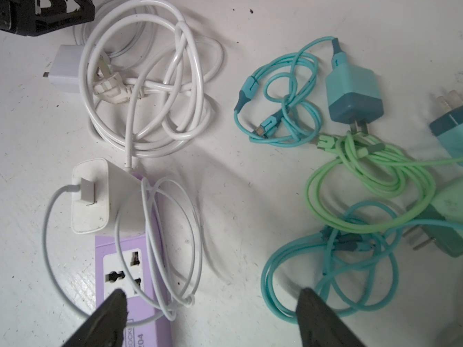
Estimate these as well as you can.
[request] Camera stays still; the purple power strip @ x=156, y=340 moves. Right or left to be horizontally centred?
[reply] right
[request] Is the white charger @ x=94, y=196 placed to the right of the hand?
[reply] no
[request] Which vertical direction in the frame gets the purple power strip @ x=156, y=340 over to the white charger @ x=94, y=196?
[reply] up
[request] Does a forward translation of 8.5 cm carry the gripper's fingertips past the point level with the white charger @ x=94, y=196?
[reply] yes
